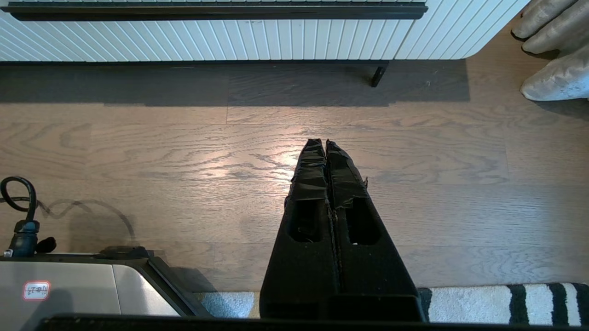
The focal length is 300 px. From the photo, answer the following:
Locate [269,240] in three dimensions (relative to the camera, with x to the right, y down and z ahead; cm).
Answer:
(-5.6, 15.4, 61.7)

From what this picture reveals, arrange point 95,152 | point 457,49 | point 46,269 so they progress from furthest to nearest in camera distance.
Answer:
point 95,152, point 457,49, point 46,269

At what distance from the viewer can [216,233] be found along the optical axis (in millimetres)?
622

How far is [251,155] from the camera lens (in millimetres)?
655

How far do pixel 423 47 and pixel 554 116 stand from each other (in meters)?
0.392

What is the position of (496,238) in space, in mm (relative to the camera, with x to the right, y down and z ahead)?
(413, 149, 607)

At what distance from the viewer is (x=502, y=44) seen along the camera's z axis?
701 mm

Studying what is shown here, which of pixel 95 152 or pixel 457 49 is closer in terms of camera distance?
pixel 457 49

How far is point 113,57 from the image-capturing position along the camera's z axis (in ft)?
1.857

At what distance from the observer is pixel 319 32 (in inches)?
19.25

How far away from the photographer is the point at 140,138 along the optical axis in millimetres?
669

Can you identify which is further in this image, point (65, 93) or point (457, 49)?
point (65, 93)

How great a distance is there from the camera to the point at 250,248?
61.4cm

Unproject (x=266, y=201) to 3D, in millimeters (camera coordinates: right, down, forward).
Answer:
(-63, 73, 633)

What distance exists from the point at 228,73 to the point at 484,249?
2.226ft

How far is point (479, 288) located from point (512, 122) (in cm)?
37.1

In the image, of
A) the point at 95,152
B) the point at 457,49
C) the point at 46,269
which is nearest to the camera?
the point at 46,269

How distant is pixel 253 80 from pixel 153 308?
1.653 ft

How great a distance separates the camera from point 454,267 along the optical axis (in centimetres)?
59.5

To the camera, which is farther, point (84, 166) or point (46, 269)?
point (84, 166)

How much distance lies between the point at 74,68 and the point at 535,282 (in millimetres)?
1121

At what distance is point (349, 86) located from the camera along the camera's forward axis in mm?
685

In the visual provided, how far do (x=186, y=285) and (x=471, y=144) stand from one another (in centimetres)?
67.8
